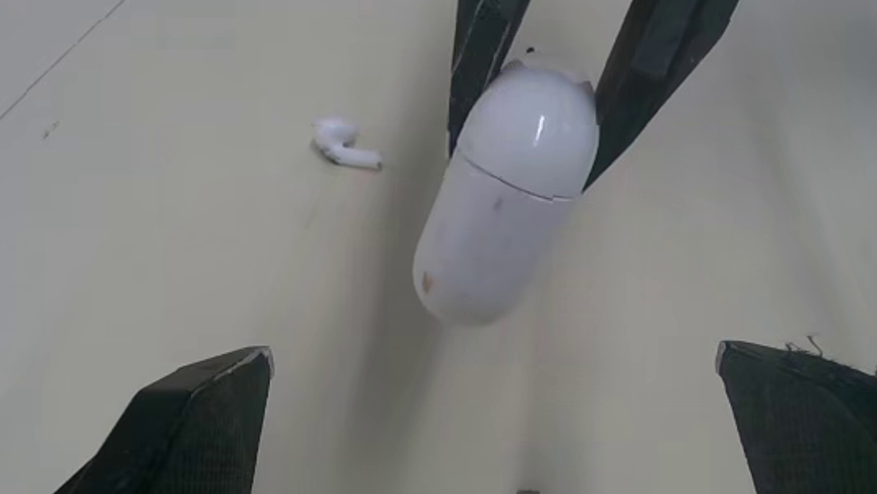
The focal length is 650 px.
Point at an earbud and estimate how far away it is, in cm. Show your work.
Location: (348, 144)
Endpoints: (315, 131), (381, 160)
Size in pixels = sqrt((381 - 315)^2 + (160 - 131)^2) = 72 px
Actual size: about 3.0 cm
Depth = focal length * actual size / size in pixels = 650 * 3.0 / 72 = 27.1 cm
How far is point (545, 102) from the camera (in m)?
0.10
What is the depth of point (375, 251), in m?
0.23
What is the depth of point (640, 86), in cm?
10.9
